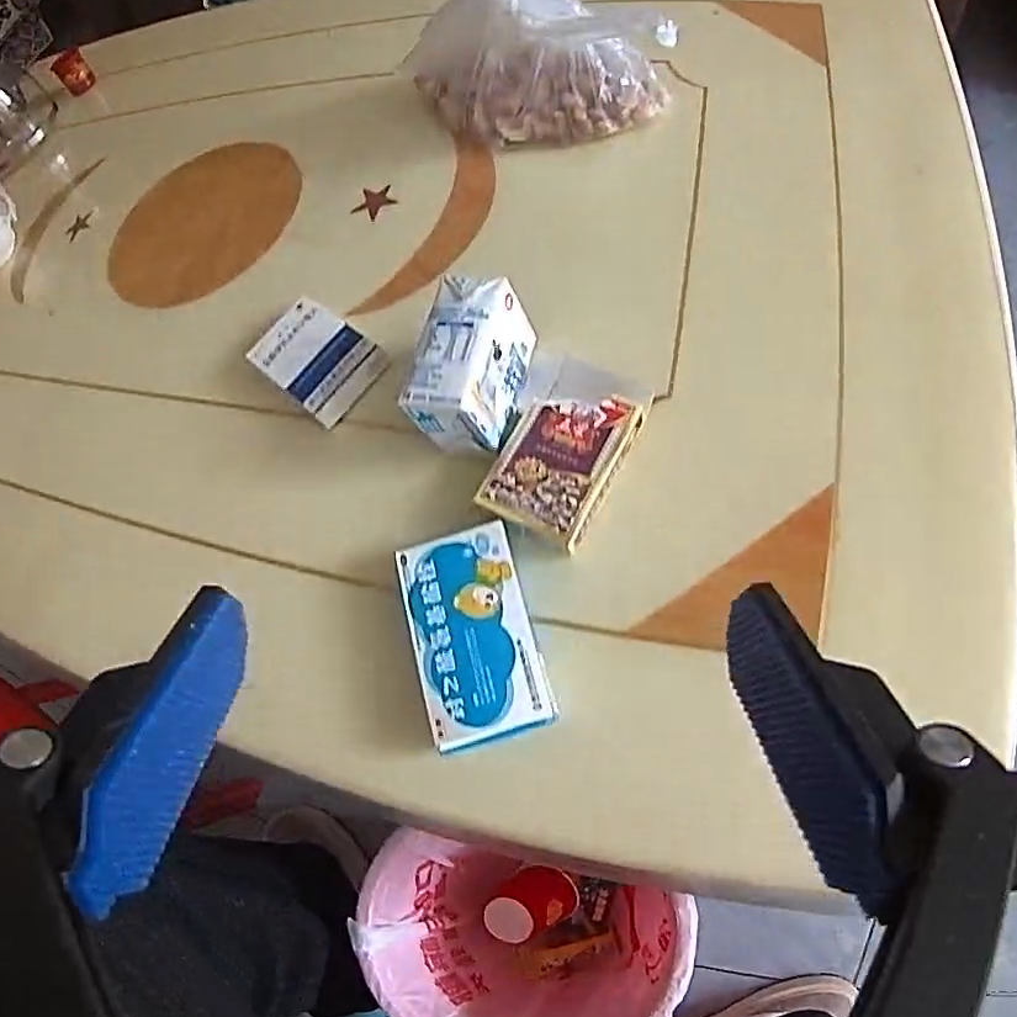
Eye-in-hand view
The blue cartoon medicine box at (476, 641) has a depth from the camera of 14.3 in.
From the viewpoint of this photo, the pink-lined trash bin at (655, 1008) is 15.7 in away.
The breadth of the blue cartoon medicine box at (476, 641) is about 2.4 in.
